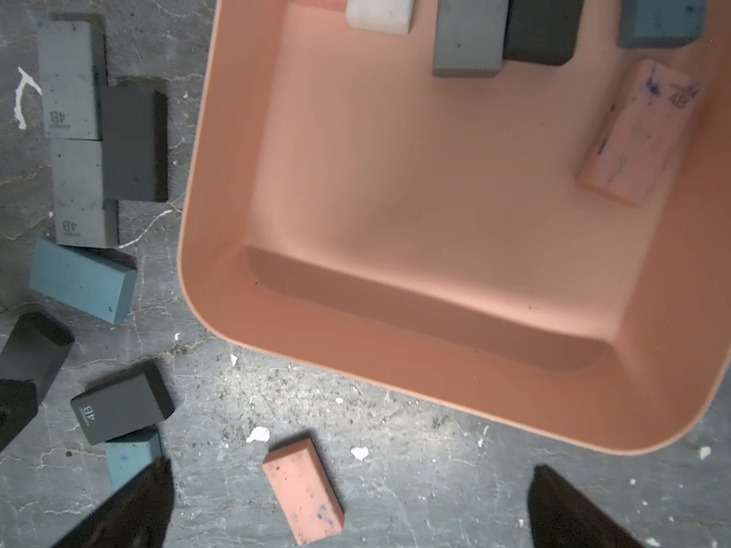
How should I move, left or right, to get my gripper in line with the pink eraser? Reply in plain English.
The answer is left.
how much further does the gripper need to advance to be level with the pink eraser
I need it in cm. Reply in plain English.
Approximately 5 cm.
